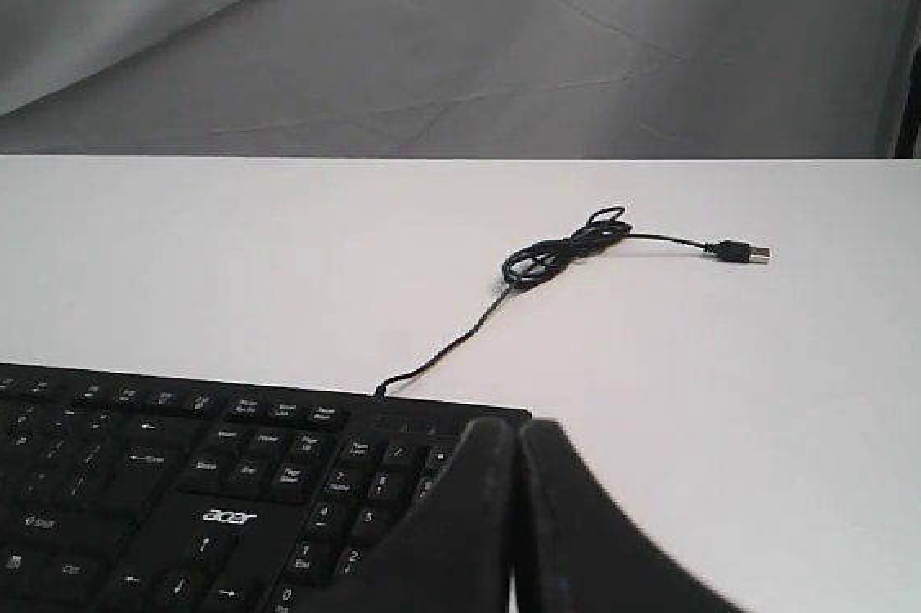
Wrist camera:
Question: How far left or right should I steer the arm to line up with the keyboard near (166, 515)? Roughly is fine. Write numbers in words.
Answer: Fourteen centimetres left

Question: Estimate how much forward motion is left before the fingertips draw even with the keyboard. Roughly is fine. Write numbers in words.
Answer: Nineteen centimetres

